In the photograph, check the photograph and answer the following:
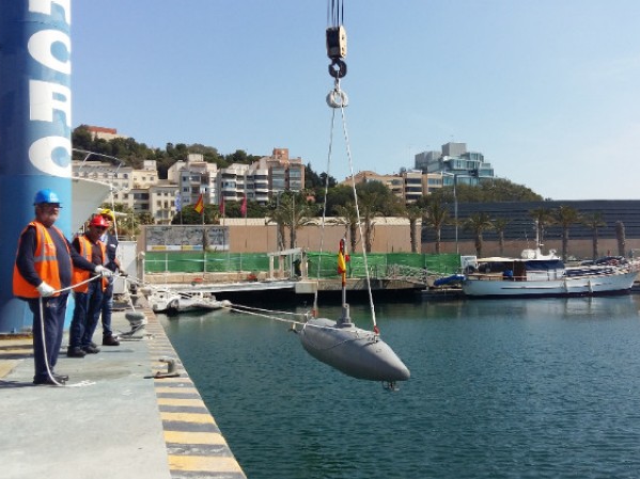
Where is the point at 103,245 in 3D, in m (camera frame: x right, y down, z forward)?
(-3.23, 0.10, 10.86)

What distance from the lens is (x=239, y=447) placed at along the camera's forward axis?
462 inches

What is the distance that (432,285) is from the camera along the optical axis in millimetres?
51940

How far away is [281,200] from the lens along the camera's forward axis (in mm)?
74266

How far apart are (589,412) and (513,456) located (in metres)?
3.65

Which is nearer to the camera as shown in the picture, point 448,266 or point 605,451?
point 605,451

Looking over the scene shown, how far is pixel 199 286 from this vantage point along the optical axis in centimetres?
4293

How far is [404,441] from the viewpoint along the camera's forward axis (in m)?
12.0

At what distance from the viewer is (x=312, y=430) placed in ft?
42.2

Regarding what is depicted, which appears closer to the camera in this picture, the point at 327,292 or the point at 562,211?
the point at 327,292

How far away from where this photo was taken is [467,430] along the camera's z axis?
42.2 ft

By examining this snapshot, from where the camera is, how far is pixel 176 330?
3178cm

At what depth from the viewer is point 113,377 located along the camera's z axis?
8.08m

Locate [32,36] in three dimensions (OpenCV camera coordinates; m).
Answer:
(-4.51, -3.19, 11.48)

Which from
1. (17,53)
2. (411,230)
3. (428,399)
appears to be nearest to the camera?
(17,53)

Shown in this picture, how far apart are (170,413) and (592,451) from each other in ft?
26.1

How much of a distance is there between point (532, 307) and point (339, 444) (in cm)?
3455

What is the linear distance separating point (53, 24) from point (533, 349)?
18.5 metres

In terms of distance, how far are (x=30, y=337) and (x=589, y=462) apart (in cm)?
895

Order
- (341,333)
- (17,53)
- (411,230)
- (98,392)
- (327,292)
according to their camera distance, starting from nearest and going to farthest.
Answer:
(98,392), (341,333), (17,53), (327,292), (411,230)

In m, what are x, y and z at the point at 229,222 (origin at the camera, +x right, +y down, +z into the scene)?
(-10.00, -1.88, 79.61)

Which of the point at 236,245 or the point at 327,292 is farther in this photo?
the point at 236,245

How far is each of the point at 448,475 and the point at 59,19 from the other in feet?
30.8
